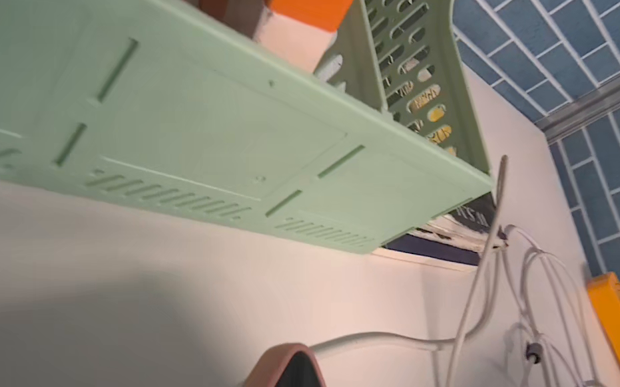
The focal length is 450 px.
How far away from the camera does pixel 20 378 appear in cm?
13.3

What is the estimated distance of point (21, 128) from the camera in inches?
5.13

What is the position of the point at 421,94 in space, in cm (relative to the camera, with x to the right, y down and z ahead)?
(6.1, -4.8, 23.8)

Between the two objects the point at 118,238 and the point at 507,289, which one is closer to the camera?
the point at 118,238

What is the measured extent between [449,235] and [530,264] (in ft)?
0.577

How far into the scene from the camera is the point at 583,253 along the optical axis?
0.625 metres

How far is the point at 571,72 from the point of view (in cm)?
58.7

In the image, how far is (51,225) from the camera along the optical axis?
156 mm

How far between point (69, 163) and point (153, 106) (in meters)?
0.039

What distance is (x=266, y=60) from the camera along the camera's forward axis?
0.117m

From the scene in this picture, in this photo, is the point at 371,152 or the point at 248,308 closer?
the point at 371,152

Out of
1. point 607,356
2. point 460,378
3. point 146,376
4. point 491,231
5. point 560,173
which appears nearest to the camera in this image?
point 146,376

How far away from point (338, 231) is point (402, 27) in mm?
120

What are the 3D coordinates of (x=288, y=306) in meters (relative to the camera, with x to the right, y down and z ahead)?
(-0.009, 0.050, 0.205)

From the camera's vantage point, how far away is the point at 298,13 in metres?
0.118

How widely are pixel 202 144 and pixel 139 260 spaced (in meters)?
0.053

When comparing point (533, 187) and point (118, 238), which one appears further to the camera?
point (533, 187)

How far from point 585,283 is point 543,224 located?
4.74 inches

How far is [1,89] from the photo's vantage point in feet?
0.385

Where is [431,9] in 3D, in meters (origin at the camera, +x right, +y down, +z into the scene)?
(0.067, -0.091, 0.244)

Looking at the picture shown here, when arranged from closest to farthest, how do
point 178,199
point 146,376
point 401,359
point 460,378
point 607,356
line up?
point 146,376
point 178,199
point 401,359
point 460,378
point 607,356

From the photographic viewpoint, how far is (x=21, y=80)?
0.115m

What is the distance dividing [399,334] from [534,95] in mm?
510
